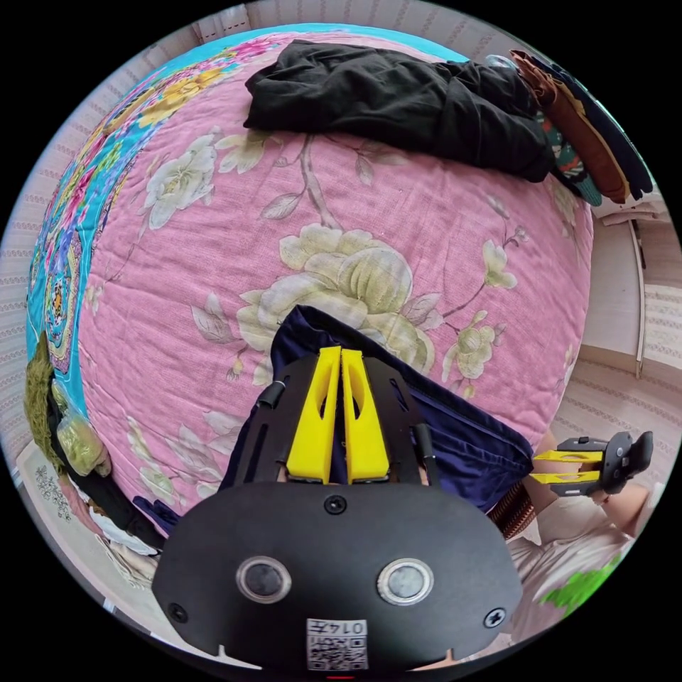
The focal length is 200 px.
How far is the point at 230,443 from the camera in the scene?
0.614ft

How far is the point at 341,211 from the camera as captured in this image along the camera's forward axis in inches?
6.54

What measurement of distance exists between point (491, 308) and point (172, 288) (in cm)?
35.0

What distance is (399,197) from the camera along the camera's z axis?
16.6cm

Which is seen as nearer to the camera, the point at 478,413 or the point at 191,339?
the point at 191,339

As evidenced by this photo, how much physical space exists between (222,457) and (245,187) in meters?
0.29

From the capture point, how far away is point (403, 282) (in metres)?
0.18

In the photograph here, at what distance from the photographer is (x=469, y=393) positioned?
201 mm

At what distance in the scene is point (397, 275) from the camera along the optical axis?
0.18 m

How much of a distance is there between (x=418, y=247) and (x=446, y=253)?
0.03 metres

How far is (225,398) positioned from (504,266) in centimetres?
35.3

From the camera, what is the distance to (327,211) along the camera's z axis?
0.541 ft

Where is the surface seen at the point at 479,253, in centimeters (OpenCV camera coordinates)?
(15.3, -10.6, 18.1)

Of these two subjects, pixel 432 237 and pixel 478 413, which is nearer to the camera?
pixel 432 237

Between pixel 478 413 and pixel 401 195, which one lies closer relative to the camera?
pixel 401 195

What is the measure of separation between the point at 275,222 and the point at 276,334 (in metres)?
0.11

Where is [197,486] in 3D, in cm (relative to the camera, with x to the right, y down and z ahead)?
(-20.5, 19.4, 19.1)

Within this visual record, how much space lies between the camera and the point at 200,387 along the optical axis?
0.18 metres

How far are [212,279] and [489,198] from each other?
0.34 meters

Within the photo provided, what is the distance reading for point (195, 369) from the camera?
17.4cm

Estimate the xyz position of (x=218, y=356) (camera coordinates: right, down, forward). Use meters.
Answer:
(-0.124, 0.008, 0.174)
